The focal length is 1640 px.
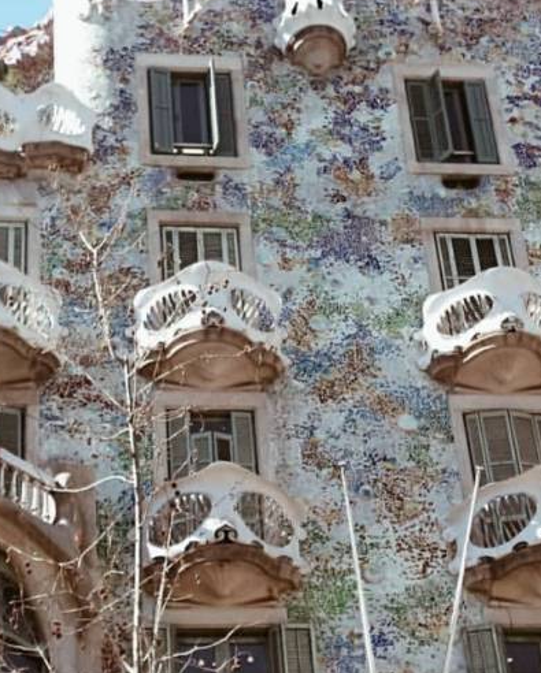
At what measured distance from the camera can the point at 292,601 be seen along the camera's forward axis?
1753 cm

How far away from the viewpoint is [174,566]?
677 inches

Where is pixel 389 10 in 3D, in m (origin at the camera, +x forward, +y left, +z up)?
(24.00, -1.70, 4.64)

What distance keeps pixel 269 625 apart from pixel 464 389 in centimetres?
415

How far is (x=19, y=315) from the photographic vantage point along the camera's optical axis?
62.6 feet

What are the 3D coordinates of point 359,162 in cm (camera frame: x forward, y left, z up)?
(2205, -118, 230)

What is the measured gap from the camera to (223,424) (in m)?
19.1

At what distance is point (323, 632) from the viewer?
17363mm

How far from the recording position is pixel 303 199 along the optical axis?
2151cm

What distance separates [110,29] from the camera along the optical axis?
75.6 feet

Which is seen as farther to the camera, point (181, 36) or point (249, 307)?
point (181, 36)

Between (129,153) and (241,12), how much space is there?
321 centimetres

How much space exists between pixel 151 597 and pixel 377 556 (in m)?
2.60

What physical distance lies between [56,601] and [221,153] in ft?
24.7

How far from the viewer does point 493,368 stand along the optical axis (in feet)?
64.3

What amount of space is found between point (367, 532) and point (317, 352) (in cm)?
261

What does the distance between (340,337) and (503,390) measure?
6.79 ft

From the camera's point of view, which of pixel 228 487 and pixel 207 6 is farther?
pixel 207 6

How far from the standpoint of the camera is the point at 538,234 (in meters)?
21.7

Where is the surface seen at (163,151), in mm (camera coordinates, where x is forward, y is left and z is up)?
(21696, 1393, 2405)

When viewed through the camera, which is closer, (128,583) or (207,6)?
(128,583)
